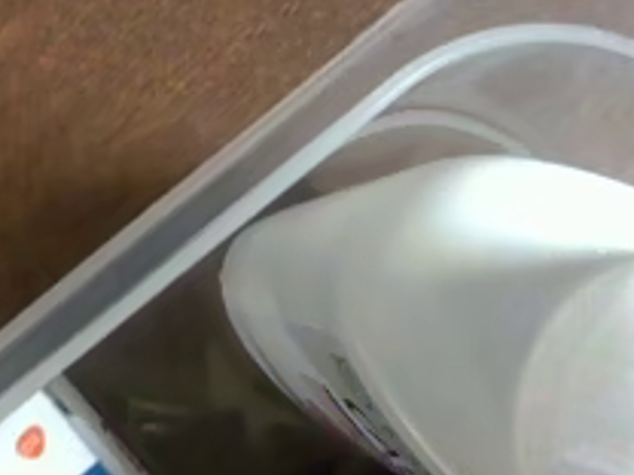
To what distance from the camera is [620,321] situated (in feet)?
0.260

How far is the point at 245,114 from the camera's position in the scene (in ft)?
0.604

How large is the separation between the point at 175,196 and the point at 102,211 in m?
0.016

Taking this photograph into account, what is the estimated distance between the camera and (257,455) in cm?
18.2

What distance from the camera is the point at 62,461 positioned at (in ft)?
0.470

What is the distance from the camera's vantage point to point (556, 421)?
80mm

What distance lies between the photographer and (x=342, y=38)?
0.616 ft

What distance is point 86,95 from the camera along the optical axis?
0.586ft

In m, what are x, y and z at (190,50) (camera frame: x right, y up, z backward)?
(-0.023, 0.034, -0.182)

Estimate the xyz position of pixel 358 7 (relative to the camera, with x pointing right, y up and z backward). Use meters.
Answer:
(0.006, 0.042, -0.188)

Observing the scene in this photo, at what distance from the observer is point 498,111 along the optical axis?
0.192 m

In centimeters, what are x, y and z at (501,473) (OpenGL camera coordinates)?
(1.4, -1.9, -8.4)

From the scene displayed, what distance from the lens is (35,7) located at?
177 mm

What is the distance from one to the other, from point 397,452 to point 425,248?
0.023 metres
